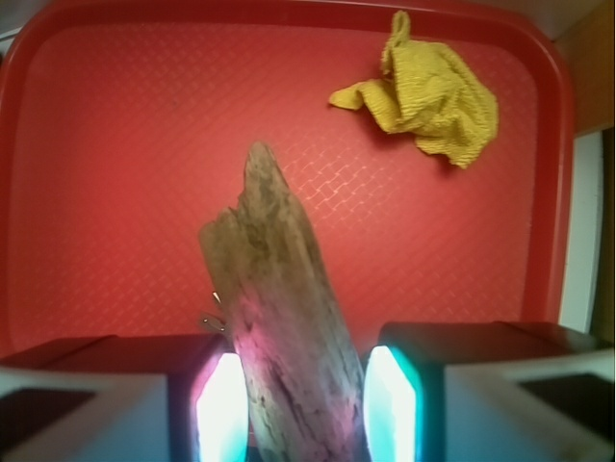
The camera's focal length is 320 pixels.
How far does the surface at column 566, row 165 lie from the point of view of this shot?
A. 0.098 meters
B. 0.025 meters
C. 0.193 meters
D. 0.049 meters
C.
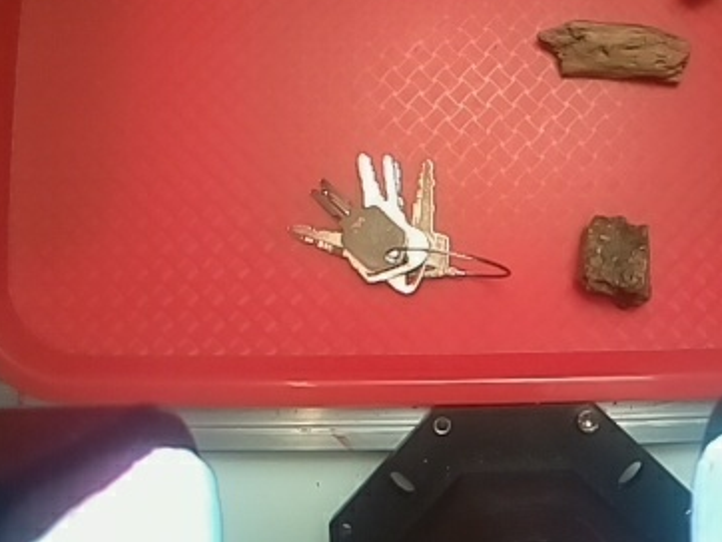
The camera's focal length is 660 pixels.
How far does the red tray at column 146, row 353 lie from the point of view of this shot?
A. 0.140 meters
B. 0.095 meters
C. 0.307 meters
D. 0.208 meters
C.
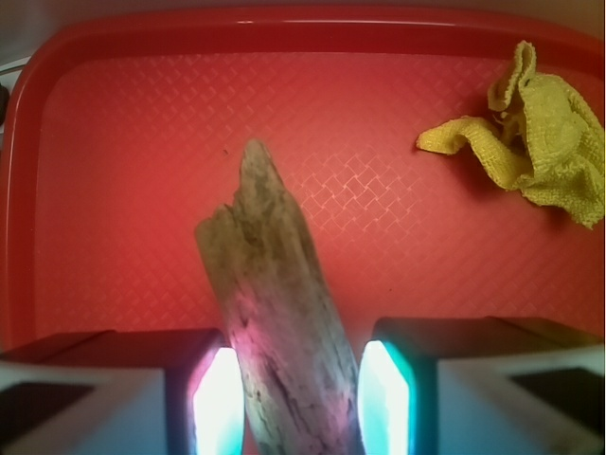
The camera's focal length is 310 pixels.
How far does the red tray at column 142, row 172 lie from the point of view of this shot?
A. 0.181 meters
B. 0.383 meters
A.
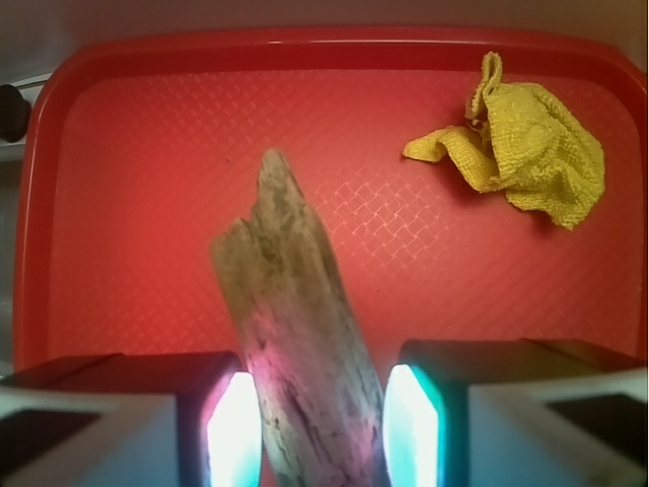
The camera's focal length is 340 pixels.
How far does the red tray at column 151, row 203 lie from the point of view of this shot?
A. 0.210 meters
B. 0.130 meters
A.
